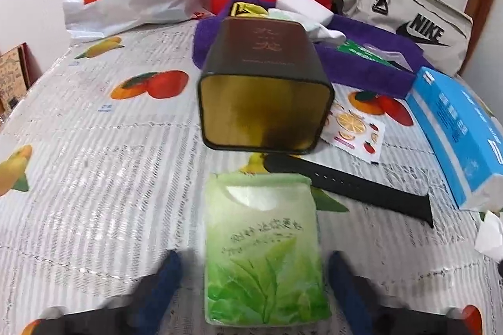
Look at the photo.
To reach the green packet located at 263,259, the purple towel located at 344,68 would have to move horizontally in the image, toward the left.
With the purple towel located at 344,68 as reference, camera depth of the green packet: closer.
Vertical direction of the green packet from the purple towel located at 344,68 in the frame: down
